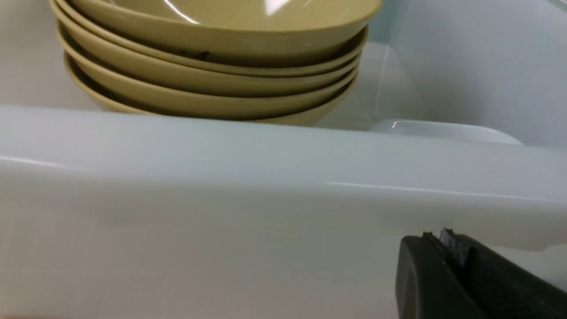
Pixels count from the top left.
how far is the plate at pixel (448,130) from the bowls at pixel (212,66) in real life
Give it in cm. Round it.

I get 17 cm.

How far does the camera sit from the plate at pixel (448,130), in cm? Round it.

Around 29 cm.

Tell me how far into the scene the surface at (376,104) sits, measured from the camera. Give it in cm. Round it.

I'd estimate 45 cm.

What's the distance between the surface at (326,169) and the surface at (207,64), in cm? Round it.

They're about 12 cm apart.

Could you check if the bowls at pixel (212,66) is closer to the camera than 15 cm?

no

Please tell me the depth of the surface at (207,64) as seen from the camera. Give it in cm. Round it.

20 cm from the camera.

For the surface at (500,78) and the surface at (326,169), how much farther from the camera is the first, in cm? Round it.

Around 23 cm, I think.

Where along the depth axis is the surface at (247,56), counting from the camera, in cm? Round it.

Looks like 21 cm.

